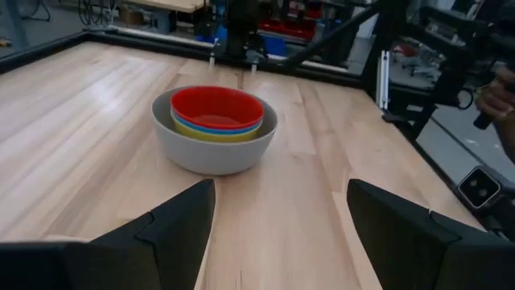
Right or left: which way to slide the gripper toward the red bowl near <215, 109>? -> Left.
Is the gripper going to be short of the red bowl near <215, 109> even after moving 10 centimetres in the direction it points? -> Yep.
